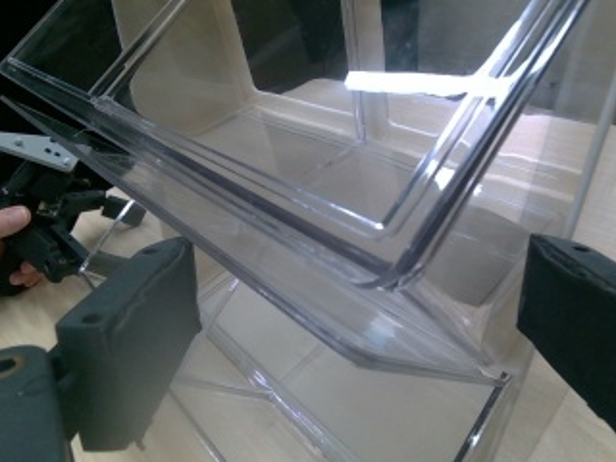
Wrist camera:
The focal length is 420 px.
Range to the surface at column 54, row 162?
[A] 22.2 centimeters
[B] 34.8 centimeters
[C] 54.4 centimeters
B
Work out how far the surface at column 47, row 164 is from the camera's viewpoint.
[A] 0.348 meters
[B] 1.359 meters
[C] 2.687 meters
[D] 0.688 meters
A
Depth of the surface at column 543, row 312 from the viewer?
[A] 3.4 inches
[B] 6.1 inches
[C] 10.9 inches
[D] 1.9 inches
A
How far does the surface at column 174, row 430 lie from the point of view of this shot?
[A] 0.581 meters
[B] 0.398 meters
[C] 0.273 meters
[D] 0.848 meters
C
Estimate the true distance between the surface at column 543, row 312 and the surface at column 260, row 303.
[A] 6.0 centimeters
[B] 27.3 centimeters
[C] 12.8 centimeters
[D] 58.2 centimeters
B
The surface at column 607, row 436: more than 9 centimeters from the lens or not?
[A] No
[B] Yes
B
